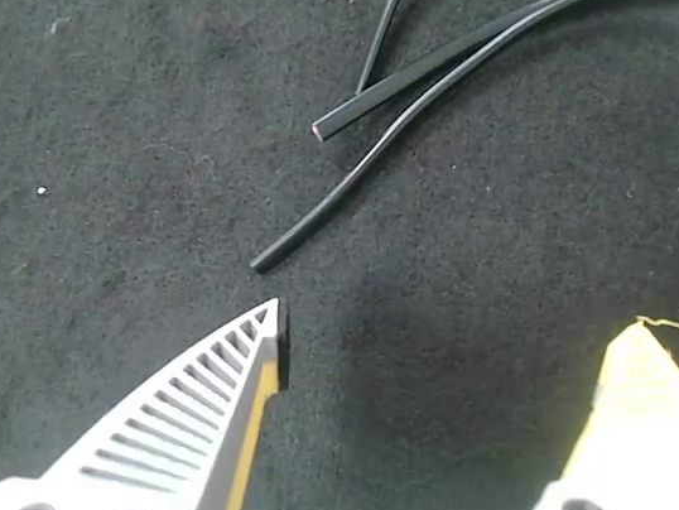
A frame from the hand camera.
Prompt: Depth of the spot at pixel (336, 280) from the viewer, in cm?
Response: ~14.9 cm

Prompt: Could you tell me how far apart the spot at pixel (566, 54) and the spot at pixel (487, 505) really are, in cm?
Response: ~11.1 cm

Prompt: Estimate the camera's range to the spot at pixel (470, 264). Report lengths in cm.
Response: ~14.5 cm

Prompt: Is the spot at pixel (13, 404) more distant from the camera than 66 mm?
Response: yes

